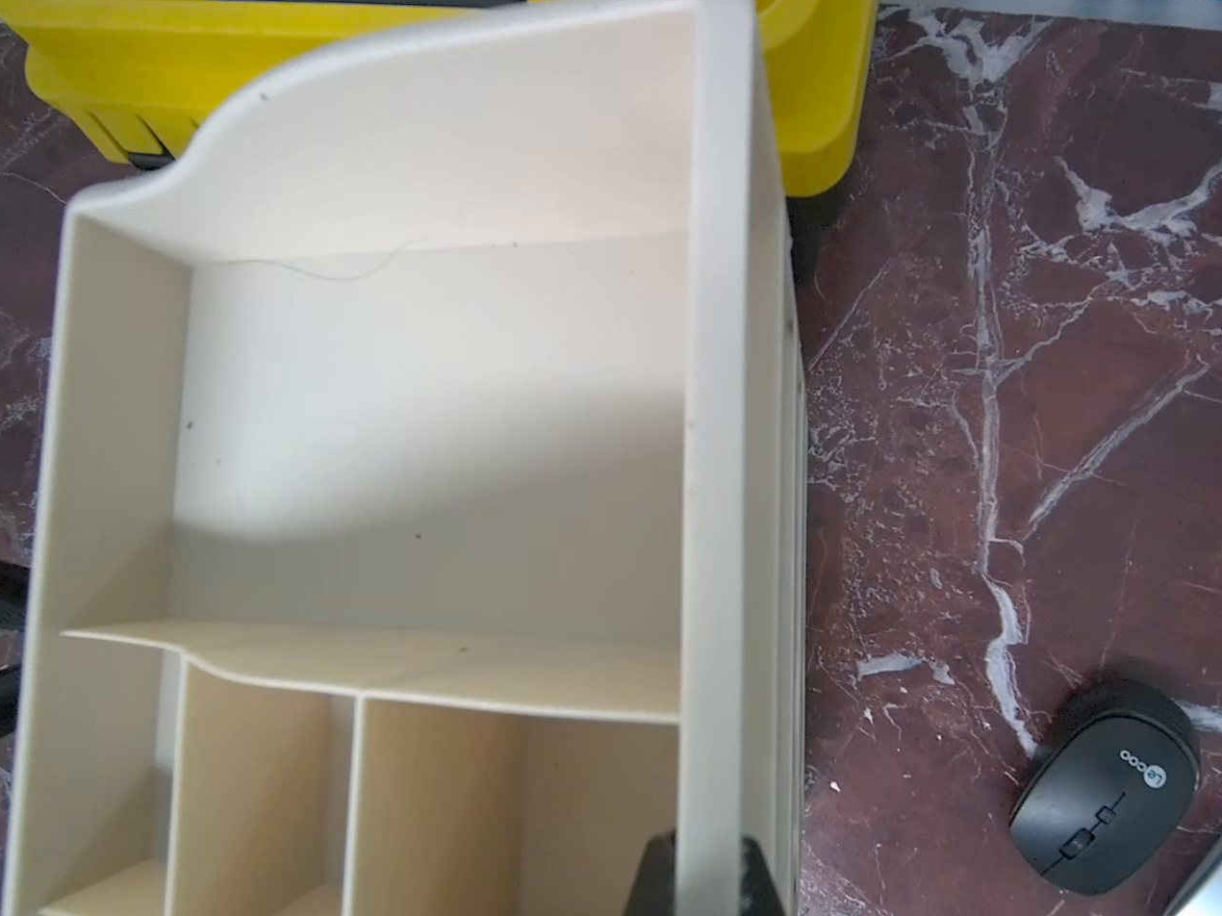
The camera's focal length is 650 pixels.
Question: How long is the black mouse at pixel (1107,795), as best you can tell in centimetres?
Answer: Approximately 9.9 centimeters.

Question: Which has the lower depth value, the yellow toolbox at pixel (145,49) or the black mouse at pixel (1107,795)?
Answer: The nearer one is the yellow toolbox.

